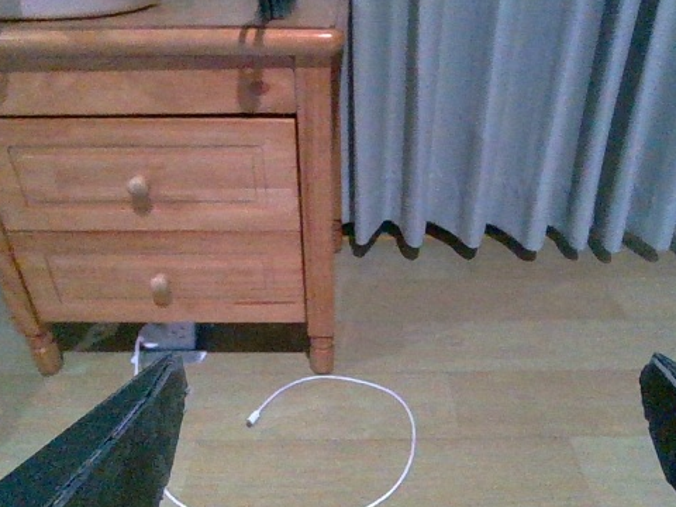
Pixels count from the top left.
Looking through the camera, point 447,148 is about 1020 millimeters away.
Measured from the camera, the farther of point 517,245 and point 257,290 is point 517,245.
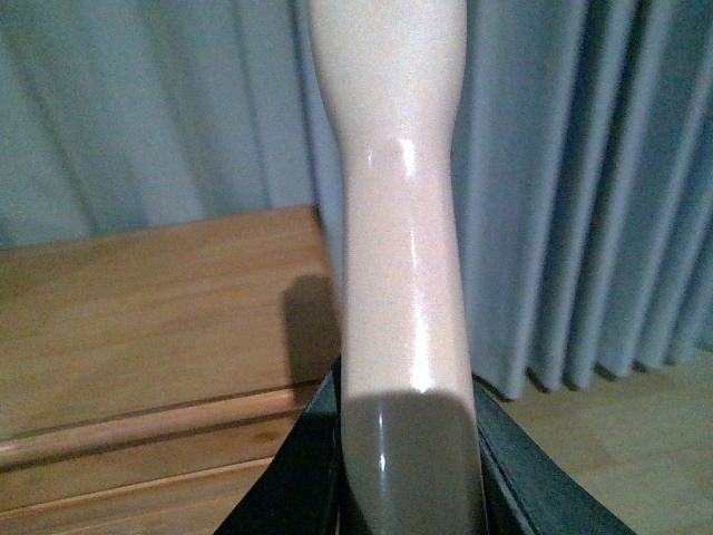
Looking through the camera, point 398,480 is about 68 millimeters away.
Measured from the camera, the farther of point 342,30 and point 146,444 is point 146,444.
